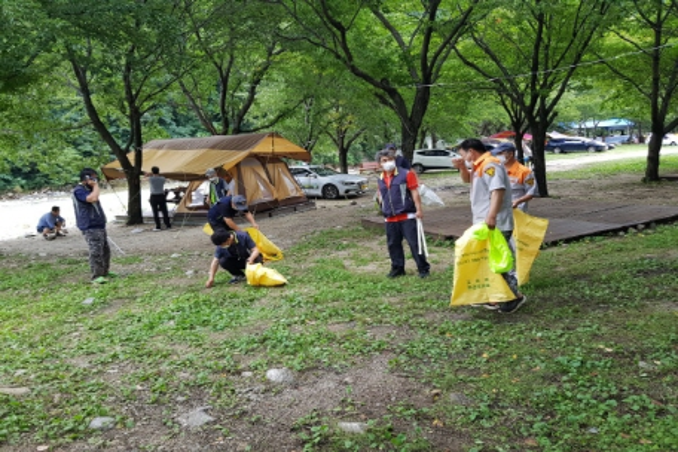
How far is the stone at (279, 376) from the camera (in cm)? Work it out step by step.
Edges: (265, 376), (293, 374)
Real span ~ 20.1 cm
Apparent span = sqrt((293 - 265)**2 + (376 - 374)**2) = 28 px
Focal length ~ 610 px
Distance = focal length * real span / apparent span = 610 * 20.1 / 28 = 437.9 cm
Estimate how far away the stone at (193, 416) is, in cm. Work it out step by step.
Edges: (177, 420), (210, 407)
Real span ~ 21.7 cm
Apparent span = sqrt((210 - 177)**2 + (420 - 407)**2) = 35 px
Distance = focal length * real span / apparent span = 610 * 21.7 / 35 = 378.2 cm
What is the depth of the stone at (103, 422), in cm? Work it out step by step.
Edges: (89, 423), (115, 422)
Real span ~ 15.9 cm
Apparent span = sqrt((115 - 89)**2 + (423 - 422)**2) = 26 px
Distance = focal length * real span / apparent span = 610 * 15.9 / 26 = 373.0 cm
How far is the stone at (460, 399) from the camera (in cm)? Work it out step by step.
Edges: (449, 397), (469, 399)
Real span ~ 12.8 cm
Apparent span = sqrt((469 - 449)**2 + (399 - 397)**2) = 20 px
Distance = focal length * real span / apparent span = 610 * 12.8 / 20 = 390.4 cm
